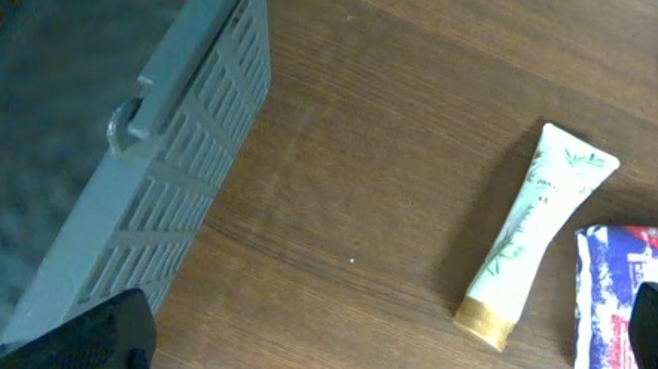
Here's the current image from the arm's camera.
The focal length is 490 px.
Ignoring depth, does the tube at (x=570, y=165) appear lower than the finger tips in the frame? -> no
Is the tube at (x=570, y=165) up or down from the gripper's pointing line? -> down
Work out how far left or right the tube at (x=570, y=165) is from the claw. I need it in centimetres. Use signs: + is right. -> +16.4
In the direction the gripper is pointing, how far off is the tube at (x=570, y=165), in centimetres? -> 32.9
